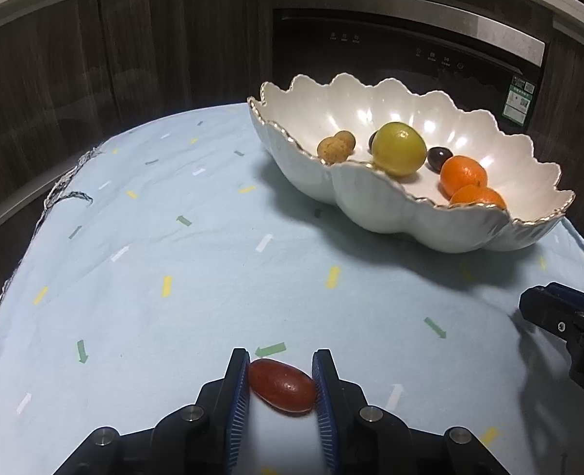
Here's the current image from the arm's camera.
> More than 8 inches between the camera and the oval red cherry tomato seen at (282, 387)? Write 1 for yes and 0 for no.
0
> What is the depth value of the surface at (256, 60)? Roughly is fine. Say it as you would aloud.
twenty-seven inches
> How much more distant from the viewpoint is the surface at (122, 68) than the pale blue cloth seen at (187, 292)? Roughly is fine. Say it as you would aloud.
eleven inches
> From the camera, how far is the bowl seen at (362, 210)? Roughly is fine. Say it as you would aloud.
six inches
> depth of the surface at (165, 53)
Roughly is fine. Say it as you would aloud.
nineteen inches
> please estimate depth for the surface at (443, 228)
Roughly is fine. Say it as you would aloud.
five inches
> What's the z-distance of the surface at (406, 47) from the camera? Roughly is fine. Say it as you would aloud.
eighteen inches
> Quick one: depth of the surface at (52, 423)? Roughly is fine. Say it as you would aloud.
three inches
